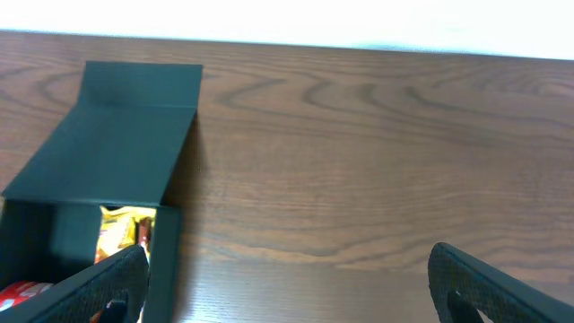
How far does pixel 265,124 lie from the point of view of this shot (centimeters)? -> Close to 46.4 cm.
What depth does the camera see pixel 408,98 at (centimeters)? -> Around 47.1 cm.
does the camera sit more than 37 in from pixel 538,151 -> no
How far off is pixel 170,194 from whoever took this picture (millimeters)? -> I'd estimate 441 mm.
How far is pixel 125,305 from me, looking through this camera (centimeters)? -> It's roughly 8.6 cm from the lens.
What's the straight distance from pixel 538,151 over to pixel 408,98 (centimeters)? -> Roughly 21.3 cm in a straight line.
